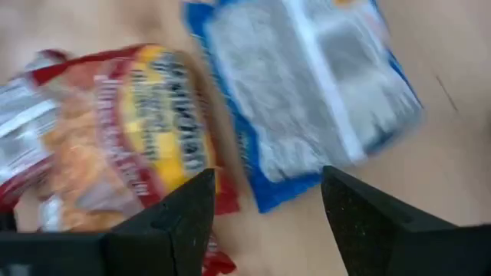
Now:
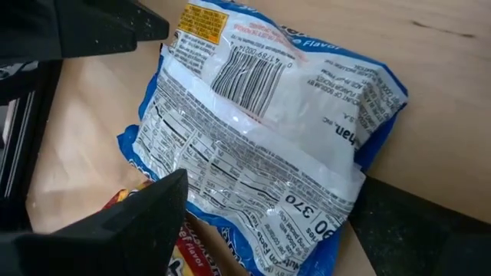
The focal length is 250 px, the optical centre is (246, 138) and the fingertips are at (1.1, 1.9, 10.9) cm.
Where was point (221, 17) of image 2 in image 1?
out of view
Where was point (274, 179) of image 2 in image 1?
[312, 123]
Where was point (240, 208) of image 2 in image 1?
[269, 124]
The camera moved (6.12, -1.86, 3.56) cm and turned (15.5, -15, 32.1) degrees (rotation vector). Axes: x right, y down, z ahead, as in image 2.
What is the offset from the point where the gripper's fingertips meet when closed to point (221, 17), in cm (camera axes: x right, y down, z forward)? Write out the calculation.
In image 1: out of view, so can't triangulate
Depth by eye ≈ 10.5 cm
Right of the camera = (x - centre x) * depth / focal length = (221 - 246) * 10.5 / 250 = -1.1 cm
Down from the camera = (y - centre y) * depth / focal length = (17 - 138) * 10.5 / 250 = -5.1 cm
From the fingertips = (right, down, depth) - fingertips = (-1.1, -5.1, 10.5) - (1.1, 1.9, 10.9) = (-2.2, -7.0, -0.4) cm
Between the fingers? no
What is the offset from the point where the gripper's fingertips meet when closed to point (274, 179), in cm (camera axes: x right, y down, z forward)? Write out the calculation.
In image 1: (312, 123)
Lens distortion: small
Corrected for the turn = (312, 123) rotated by (-15.5, 15, -32.1) degrees = (384, 134)
Disparity in x = 384 - 274 = 110 px
Pixels from centre = 384 - 246 = 138 px
Depth = (focal length * move right - pixels from centre * move ahead) / disparity = (250 * 6.12 - 138 * 3.56) / 110 = (1530 - 491.28) / 110 = 1038.72 / 110 = 9.4 cm
Right of the camera = (x - centre x) * depth / focal length = (274 - 246) * 9.4 / 250 = 1.1 cm
Down from the camera = (y - centre y) * depth / focal length = (179 - 138) * 9.4 / 250 = 1.5 cm
From the fingertips = (right, down, depth) - fingertips = (1.1, 1.5, 9.4) - (1.1, 1.9, 10.9) = (0.0, -0.4, -1.5) cm
Between the fingers? yes
